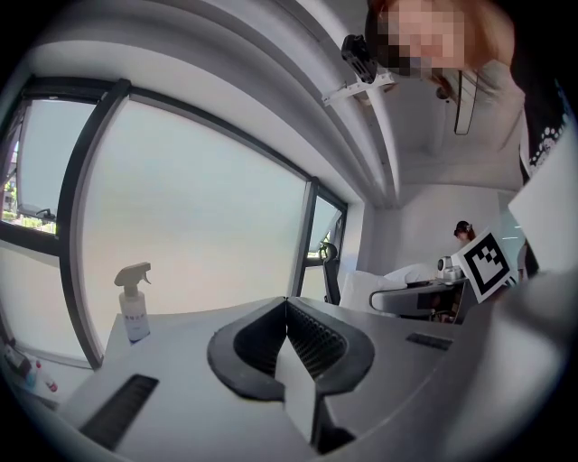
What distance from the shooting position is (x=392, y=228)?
2057 millimetres

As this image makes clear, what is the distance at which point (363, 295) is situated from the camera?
0.550ft

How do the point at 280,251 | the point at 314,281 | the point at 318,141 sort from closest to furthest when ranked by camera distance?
the point at 318,141
the point at 280,251
the point at 314,281

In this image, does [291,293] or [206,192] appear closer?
[206,192]

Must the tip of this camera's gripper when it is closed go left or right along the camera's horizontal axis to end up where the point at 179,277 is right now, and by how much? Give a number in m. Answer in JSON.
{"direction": "left", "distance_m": 0.617}

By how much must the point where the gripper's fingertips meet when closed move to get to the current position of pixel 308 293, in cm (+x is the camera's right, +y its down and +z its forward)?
(23.4, 64.3, 132.0)

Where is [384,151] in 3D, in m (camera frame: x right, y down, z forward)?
(1.871, -1.547, 2.056)

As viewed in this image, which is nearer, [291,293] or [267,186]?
[267,186]

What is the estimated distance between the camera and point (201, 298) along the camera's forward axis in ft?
2.379

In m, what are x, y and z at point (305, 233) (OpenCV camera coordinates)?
(0.175, 0.016, 1.247)

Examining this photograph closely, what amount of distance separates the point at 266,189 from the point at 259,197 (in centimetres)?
9.5

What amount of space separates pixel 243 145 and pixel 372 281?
103.5 centimetres

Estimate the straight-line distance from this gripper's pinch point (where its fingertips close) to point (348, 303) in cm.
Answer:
12.3

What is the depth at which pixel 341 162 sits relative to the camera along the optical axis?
3.693 feet

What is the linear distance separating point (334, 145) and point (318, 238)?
1108 millimetres

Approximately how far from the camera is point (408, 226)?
73.29 inches

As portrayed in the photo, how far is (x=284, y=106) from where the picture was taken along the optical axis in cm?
61.3

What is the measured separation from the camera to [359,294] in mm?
172

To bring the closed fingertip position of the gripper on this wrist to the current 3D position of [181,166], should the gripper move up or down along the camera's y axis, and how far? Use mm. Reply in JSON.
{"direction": "up", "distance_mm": 411}

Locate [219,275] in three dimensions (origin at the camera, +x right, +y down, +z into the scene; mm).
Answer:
(-437, 286, 804)

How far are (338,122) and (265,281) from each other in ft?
4.367

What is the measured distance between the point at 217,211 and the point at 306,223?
780mm

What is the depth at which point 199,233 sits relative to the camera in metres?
0.706

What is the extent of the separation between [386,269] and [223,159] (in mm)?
2758

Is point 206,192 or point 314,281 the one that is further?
point 314,281

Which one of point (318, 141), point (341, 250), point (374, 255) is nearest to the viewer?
point (318, 141)

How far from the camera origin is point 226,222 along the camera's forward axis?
2.686 ft
